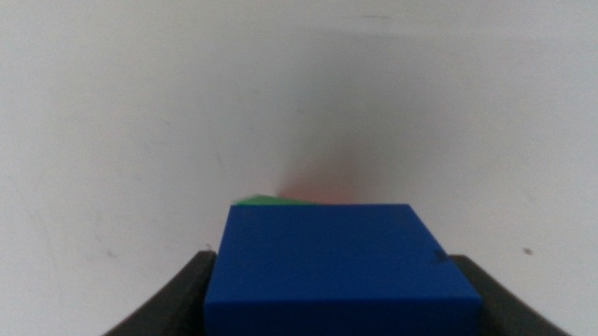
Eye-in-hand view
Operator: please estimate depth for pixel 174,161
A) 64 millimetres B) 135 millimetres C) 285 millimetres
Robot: C)
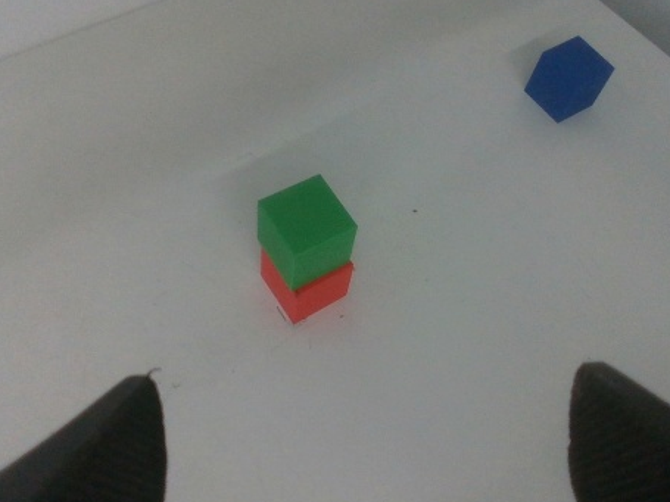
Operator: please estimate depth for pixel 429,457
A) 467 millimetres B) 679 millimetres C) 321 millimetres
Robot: A)
